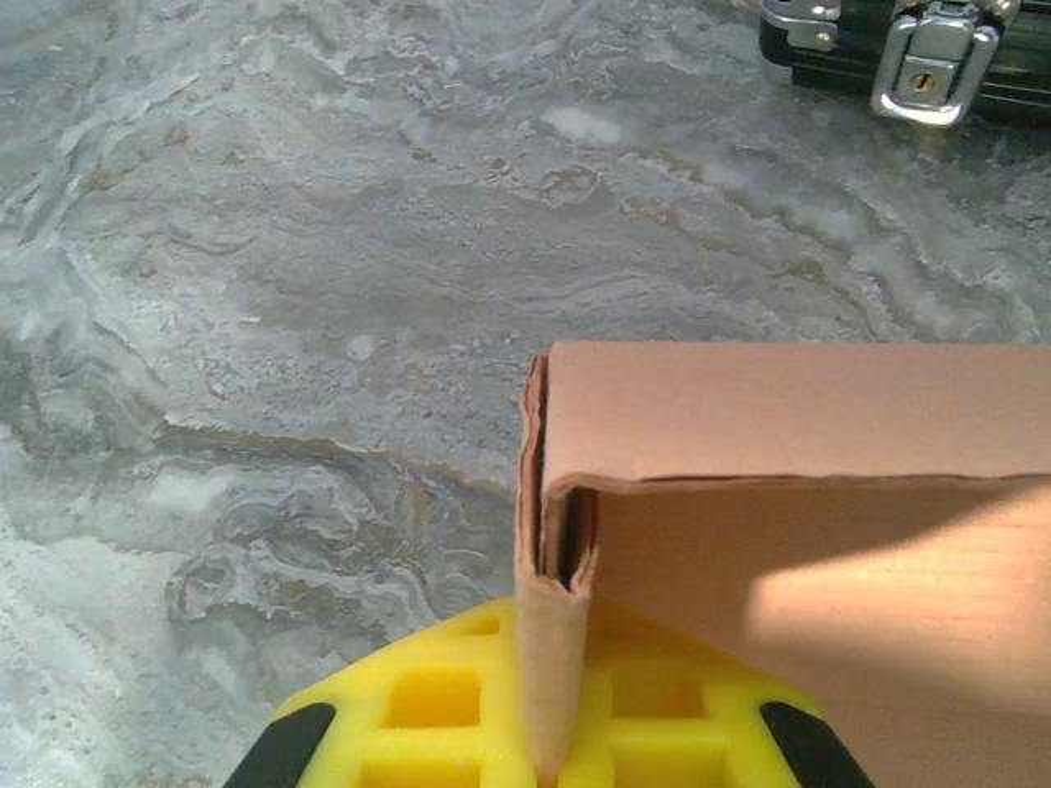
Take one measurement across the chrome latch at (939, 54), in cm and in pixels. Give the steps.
Physical size ≈ 2.5 cm
Edge pixels: (887, 39), (986, 69)
Size in pixels = sqrt((986 - 887)^2 + (69 - 39)^2) = 103 px
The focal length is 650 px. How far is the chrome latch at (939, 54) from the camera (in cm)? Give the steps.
Distance from the camera = focal length * physical size / size in pixels = 650 * 2.5 / 103 = 15.8 cm
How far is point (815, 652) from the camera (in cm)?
11.7
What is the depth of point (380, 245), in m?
0.244
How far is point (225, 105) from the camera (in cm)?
30.0
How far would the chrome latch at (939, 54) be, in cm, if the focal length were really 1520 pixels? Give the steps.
Distance from the camera = focal length * physical size / size in pixels = 1520 * 2.5 / 103 = 36.9 cm
